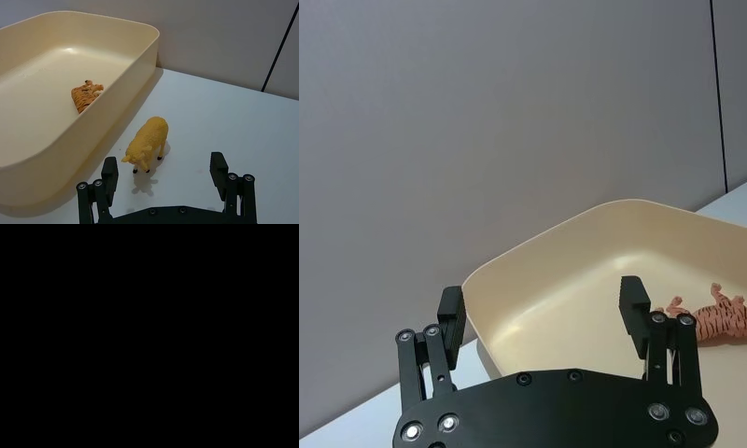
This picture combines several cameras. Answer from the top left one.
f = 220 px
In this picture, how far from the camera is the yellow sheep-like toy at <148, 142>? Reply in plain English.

Roughly 0.232 m.

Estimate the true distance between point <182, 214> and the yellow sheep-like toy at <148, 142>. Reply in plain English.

Close to 0.126 m.

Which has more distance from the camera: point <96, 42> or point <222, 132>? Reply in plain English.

That's point <96, 42>.

